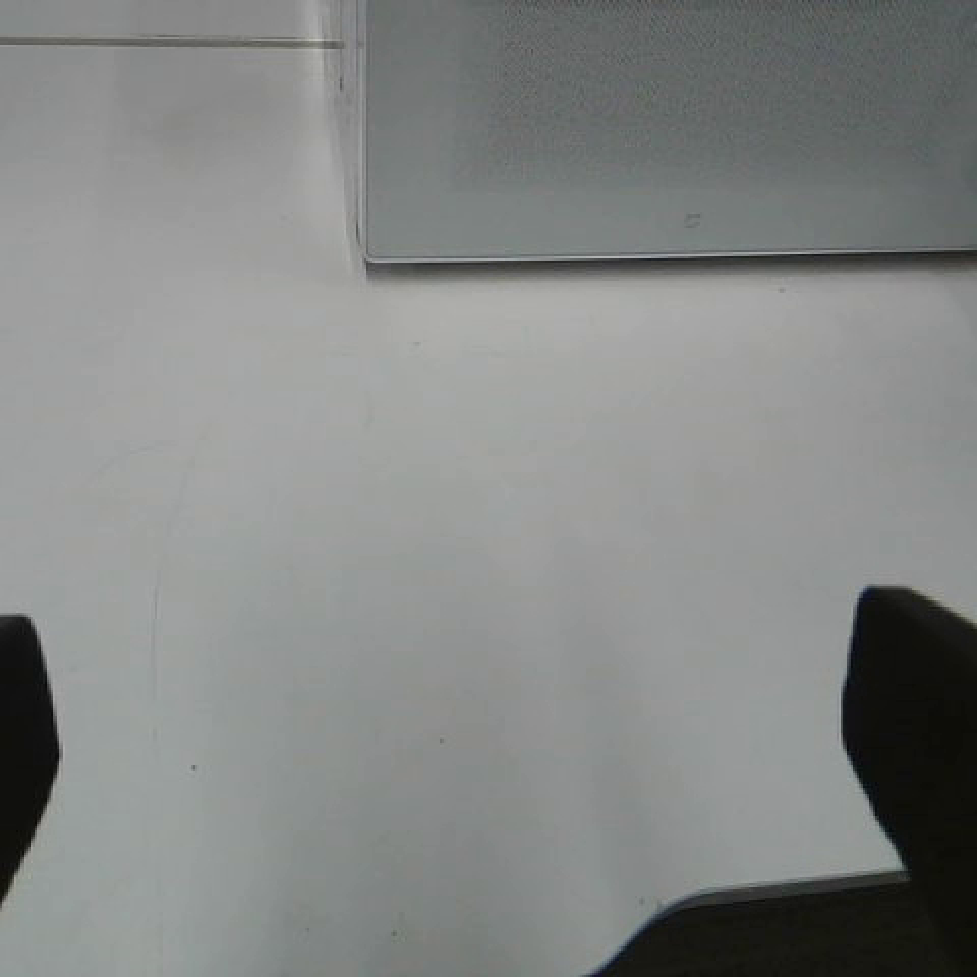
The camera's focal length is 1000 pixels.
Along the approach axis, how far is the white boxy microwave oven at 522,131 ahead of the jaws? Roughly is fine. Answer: 39 cm
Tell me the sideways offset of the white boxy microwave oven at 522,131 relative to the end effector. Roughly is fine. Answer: Right: 4 cm
